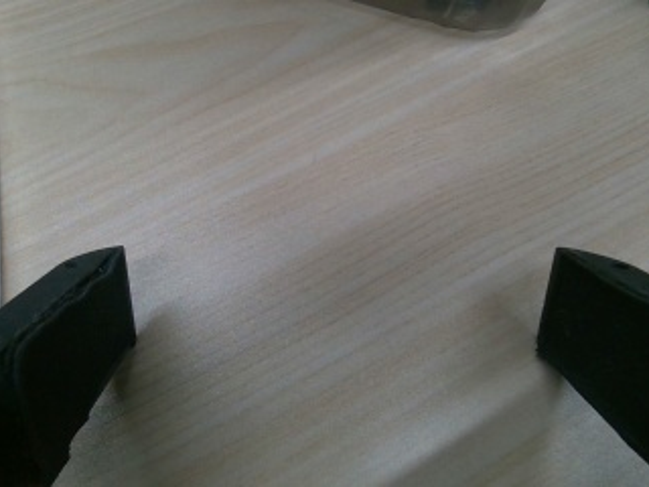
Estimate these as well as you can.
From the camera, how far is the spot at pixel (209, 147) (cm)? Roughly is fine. approximately 12 cm
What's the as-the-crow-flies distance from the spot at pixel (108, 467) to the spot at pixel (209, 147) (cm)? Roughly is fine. approximately 8 cm
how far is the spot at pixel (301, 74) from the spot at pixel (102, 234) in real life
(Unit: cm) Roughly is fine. approximately 8 cm
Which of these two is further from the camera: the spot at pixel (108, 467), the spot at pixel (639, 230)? the spot at pixel (639, 230)
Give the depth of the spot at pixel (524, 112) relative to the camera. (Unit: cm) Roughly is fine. approximately 13 cm
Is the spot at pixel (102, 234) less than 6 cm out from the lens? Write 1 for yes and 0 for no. 0
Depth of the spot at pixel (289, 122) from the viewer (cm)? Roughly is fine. approximately 13 cm
